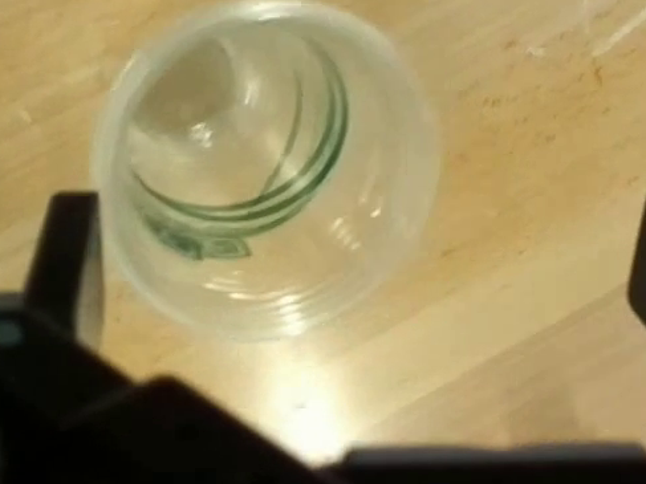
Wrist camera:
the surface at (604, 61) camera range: 42.4 cm
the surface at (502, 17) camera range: 40.0 cm
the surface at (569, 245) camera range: 45.7 cm
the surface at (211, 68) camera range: 36.9 cm
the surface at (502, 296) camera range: 45.6 cm
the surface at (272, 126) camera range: 38.7 cm
